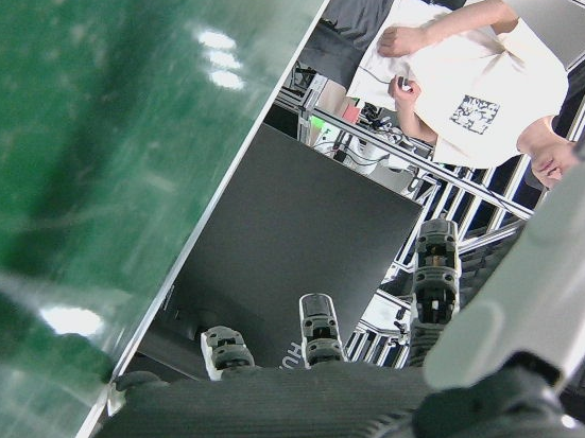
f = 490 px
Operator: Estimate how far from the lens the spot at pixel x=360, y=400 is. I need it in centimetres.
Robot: 8.5 cm
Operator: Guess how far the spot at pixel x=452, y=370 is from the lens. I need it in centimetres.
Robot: 7.3 cm
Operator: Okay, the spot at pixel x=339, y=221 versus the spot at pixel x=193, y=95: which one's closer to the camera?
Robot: the spot at pixel x=193, y=95
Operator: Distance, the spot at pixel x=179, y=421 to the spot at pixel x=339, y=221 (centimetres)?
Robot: 47.0 cm
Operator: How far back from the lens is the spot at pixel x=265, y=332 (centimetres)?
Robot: 58.9 cm
